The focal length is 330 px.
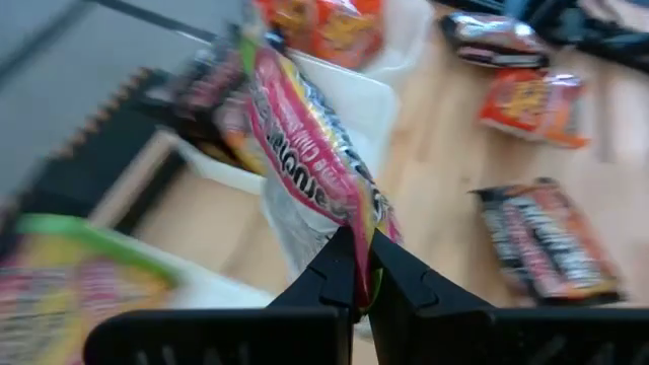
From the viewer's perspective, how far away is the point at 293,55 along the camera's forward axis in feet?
1.171

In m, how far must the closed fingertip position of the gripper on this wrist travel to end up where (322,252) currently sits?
0.029

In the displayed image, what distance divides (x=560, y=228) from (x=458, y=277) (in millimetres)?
114

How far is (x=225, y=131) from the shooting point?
0.296 meters

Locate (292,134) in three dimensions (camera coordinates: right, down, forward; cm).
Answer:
(-1.2, -1.8, 11.5)

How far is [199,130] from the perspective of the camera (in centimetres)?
28.7

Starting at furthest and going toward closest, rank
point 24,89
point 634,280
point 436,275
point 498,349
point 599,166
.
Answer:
point 24,89 > point 599,166 > point 634,280 > point 436,275 > point 498,349

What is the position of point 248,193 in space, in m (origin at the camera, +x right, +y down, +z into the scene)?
(-0.085, 0.009, 0.355)

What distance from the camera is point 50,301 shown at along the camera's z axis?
200 mm

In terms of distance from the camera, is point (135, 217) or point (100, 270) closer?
point (100, 270)

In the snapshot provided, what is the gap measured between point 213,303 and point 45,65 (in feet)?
5.213

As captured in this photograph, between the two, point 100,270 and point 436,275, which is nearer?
point 436,275

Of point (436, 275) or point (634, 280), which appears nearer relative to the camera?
point (436, 275)

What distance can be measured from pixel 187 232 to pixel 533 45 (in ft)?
1.643

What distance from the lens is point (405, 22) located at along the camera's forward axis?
446 millimetres

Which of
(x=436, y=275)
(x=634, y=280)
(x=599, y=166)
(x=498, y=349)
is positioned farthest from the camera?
(x=599, y=166)

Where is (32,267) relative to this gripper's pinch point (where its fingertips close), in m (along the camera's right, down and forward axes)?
(-0.186, 0.030, 0.085)

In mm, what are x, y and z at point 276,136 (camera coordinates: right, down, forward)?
(-19, -18, 121)

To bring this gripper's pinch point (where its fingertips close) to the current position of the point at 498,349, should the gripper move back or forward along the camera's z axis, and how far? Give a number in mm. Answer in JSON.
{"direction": "back", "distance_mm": 74}

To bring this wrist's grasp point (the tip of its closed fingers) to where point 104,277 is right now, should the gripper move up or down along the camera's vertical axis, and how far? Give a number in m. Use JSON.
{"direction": "down", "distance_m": 0.046}

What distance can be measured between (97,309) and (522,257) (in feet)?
1.189

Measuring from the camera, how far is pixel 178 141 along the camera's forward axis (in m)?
0.292

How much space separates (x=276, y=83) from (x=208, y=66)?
194mm

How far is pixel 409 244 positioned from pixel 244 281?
17.4 centimetres

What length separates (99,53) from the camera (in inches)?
53.92

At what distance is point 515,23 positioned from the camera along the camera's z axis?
47.7 cm

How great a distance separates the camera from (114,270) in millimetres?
236
